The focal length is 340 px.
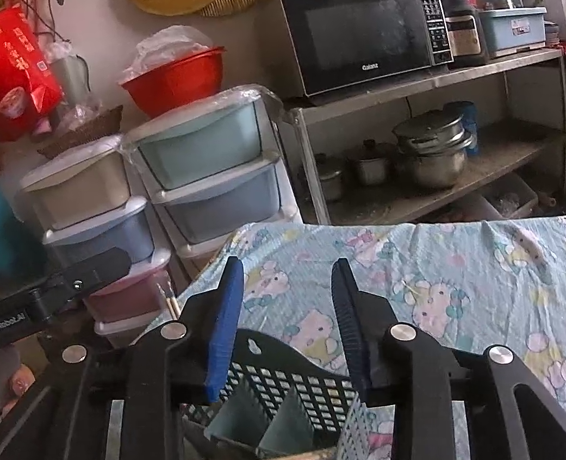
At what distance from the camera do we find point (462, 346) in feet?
1.093

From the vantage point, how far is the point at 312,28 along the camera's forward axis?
65.3 centimetres

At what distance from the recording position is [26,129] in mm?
761

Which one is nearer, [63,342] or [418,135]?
[418,135]

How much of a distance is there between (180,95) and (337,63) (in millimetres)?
373

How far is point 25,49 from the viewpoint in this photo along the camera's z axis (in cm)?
64.4

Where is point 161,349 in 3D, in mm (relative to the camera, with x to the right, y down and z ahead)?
(-31, 32, 78)

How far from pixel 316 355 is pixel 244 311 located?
6.24 inches

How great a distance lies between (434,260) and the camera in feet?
1.577

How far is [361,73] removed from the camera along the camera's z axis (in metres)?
0.724

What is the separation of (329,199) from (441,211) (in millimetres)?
372

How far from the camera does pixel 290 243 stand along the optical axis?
0.657 meters

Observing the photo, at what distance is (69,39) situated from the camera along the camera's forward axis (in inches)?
30.93

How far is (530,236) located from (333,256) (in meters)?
0.341

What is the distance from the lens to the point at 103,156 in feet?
2.262

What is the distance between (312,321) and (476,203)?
84.9cm

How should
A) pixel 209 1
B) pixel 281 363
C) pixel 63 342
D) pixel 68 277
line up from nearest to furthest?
pixel 68 277 < pixel 281 363 < pixel 209 1 < pixel 63 342

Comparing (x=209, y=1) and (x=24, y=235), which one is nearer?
(x=209, y=1)

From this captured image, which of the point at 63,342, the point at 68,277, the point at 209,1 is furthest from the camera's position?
the point at 63,342

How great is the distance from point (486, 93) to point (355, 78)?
931mm

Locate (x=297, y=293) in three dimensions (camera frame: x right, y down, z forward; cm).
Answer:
(2.3, 10.1, 51.9)

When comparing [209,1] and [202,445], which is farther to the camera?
[209,1]

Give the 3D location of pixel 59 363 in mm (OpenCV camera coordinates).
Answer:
(-58, 37, 68)
